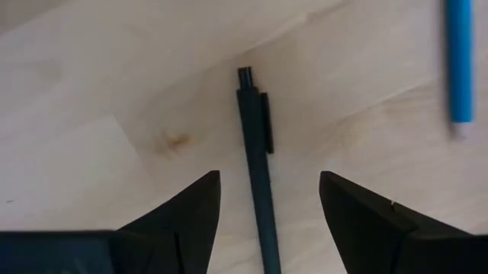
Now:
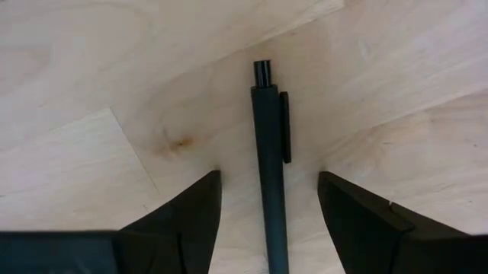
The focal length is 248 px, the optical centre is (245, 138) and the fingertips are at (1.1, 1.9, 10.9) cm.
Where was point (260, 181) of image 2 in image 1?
[249, 172]
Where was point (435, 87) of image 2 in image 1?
[388, 83]
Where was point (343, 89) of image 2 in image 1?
[314, 87]
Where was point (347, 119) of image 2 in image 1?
[318, 112]
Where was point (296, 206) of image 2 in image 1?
[281, 193]
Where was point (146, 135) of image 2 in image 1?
[146, 137]
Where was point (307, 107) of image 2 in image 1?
[285, 104]
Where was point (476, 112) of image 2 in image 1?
[421, 102]
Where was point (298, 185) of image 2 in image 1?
[282, 173]
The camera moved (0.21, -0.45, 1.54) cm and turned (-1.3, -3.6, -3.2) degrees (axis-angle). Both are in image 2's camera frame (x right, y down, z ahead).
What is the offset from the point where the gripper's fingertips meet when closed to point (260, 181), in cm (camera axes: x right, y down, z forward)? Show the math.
Match in image 1: (249, 172)
Lens distortion: small
With the camera's turn undone = (249, 172) rotated by (1.3, 3.6, 3.2) degrees = (263, 167)
Shift in y = 167 - 181 = -14 px
Pixels from centre = 167 - 138 = 29 px
Depth = (focal length * move down - pixels from centre * move ahead) / shift = (248 * (-0.45) - 29 * 1.54) / (-14) = (-111.6 - 44.66) / (-14) = -156.26 / (-14) = 11.2 cm
Right of the camera = (x - centre x) * depth / focal length = (260 - 245) * 11.2 / 248 = 0.7 cm
Down from the camera = (y - centre y) * depth / focal length = (181 - 138) * 11.2 / 248 = 1.9 cm
Offset = (right, down, depth) - fingertips = (0.7, 1.9, 11.2) - (1.1, 1.9, 10.9) = (-0.4, 0.0, 0.3) cm
Would closing now pinch that exact spot? yes
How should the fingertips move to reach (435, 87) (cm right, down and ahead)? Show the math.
Match in image 1: (388, 83)
Lens distortion: small
With the camera's turn undone = (388, 83) rotated by (1.3, 3.6, 3.2) degrees = (414, 84)
Shift in x = 414 - 435 = -21 px
Pixels from centre = 414 - 245 = 169 px
Depth = (focal length * move right - pixels from centre * move ahead) / shift = (248 * 0.21 - 169 * 1.54) / (-21) = (52.08 - 260.26) / (-21) = -208.18 / (-21) = 9.9 cm
Right of the camera = (x - centre x) * depth / focal length = (435 - 245) * 9.9 / 248 = 7.6 cm
Down from the camera = (y - centre y) * depth / focal length = (87 - 138) * 9.9 / 248 = -2.0 cm
Offset = (right, down, depth) - fingertips = (7.6, -2.0, 9.9) - (1.1, 1.9, 10.9) = (6.5, -3.9, -1.0) cm
Would closing now pinch that exact spot? no
